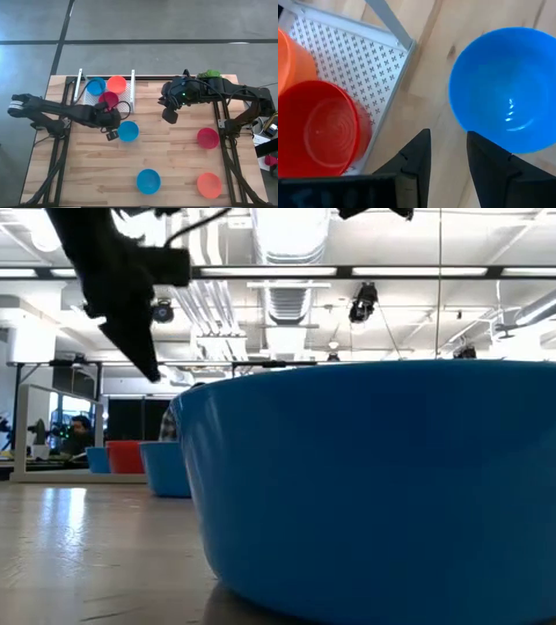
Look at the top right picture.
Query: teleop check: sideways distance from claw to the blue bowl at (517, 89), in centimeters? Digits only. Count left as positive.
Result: -8.5
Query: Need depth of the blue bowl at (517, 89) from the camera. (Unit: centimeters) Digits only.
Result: 21.4
